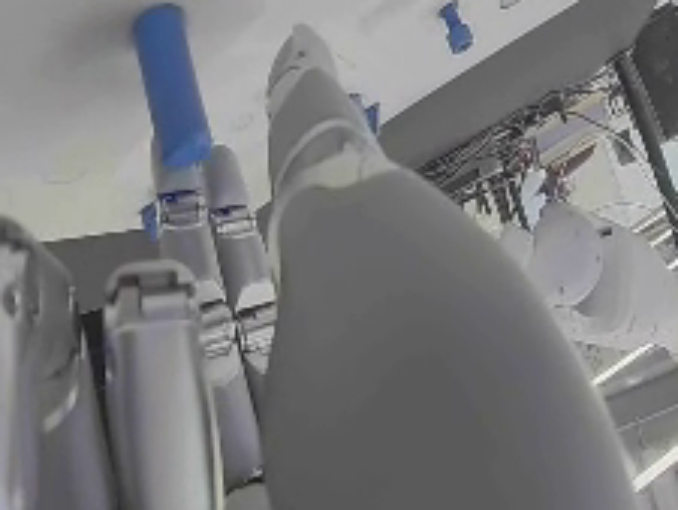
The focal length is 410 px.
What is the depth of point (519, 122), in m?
0.686
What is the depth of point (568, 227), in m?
0.350
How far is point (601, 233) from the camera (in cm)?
37.2
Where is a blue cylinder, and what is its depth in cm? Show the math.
Pixel: (176, 113)
Edge pixels: (154, 6), (189, 165)
Apparent size = sqrt((189 - 154)^2 + (165 - 6)^2) = 163 px
Real size ≈ 4.3 cm
Distance = focal length * real size / apparent size = 410 * 4.3 / 163 = 10.8 cm
